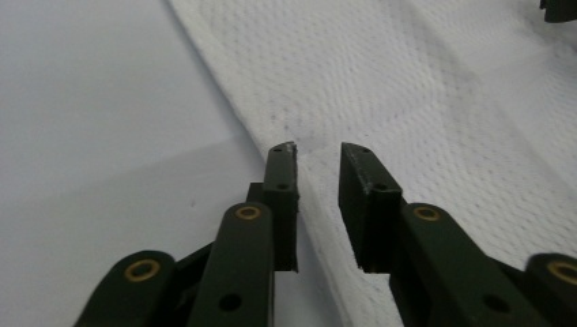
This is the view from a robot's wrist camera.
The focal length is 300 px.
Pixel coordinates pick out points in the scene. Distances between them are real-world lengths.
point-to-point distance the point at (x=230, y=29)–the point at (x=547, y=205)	7.9 inches
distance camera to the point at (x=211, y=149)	4.9 inches
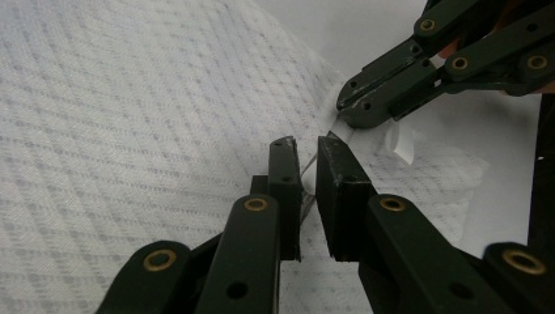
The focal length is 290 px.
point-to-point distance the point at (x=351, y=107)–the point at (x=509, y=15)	2.9 inches
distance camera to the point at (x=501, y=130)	7.8 inches
